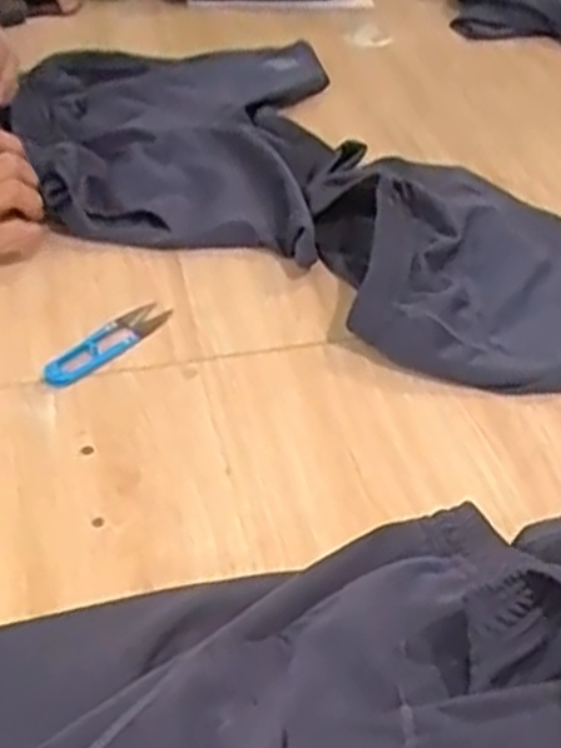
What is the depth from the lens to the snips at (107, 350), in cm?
77.3
